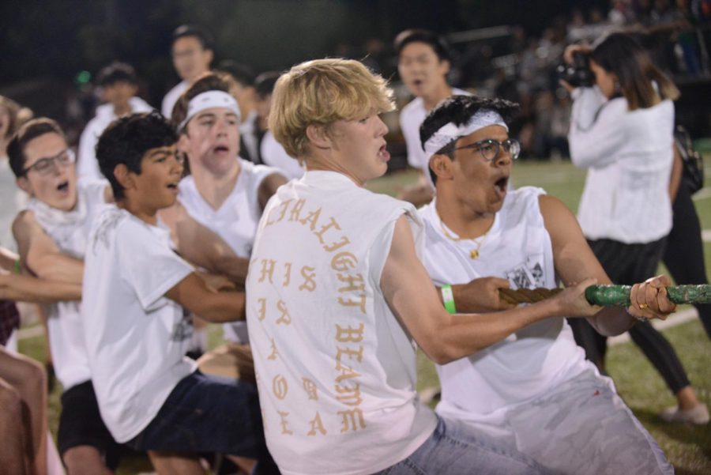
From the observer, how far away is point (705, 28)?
8.94 m

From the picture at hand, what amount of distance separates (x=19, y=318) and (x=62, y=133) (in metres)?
0.99

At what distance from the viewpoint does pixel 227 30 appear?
30500mm

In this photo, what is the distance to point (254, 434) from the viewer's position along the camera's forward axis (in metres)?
3.37

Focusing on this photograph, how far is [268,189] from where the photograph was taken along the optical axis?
443cm

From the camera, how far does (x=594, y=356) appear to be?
162 inches

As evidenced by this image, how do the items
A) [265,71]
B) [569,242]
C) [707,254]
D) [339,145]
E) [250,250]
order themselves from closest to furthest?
[339,145]
[569,242]
[250,250]
[707,254]
[265,71]

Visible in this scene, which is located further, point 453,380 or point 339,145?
point 453,380

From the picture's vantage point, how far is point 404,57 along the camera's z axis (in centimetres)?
618

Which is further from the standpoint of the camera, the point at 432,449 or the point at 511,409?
the point at 511,409

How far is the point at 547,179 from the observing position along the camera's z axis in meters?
16.0

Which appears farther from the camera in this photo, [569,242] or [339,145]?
[569,242]

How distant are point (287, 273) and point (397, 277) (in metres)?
0.34

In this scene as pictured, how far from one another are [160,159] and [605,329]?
1.95 m

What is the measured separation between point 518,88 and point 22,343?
53.4ft

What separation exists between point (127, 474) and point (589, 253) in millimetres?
2860

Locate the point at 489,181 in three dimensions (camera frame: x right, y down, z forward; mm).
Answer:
(525, -220, 3342)

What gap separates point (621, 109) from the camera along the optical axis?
4633 millimetres

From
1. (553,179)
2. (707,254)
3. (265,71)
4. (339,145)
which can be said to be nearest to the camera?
(339,145)

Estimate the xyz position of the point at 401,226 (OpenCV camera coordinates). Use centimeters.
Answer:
(13, -3, 243)

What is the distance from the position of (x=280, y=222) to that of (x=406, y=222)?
41 centimetres

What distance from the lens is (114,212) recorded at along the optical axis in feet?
11.2

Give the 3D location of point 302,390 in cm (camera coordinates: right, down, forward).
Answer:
(-16, 45, 253)
